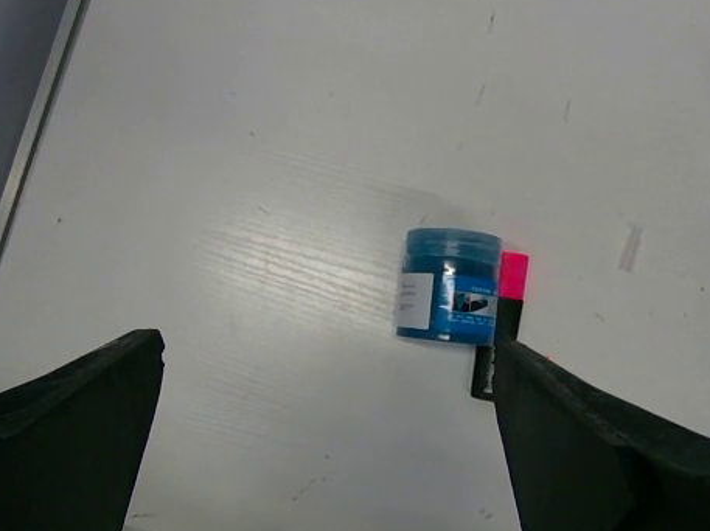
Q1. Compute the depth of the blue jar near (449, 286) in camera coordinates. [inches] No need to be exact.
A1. 15 inches

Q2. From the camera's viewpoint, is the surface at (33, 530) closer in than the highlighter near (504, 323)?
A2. yep

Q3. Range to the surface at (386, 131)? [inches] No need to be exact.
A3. 18 inches

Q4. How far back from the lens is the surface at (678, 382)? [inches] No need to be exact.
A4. 17 inches

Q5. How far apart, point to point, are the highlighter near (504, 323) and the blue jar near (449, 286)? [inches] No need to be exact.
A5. 3 inches

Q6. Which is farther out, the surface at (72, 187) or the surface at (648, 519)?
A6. the surface at (72, 187)

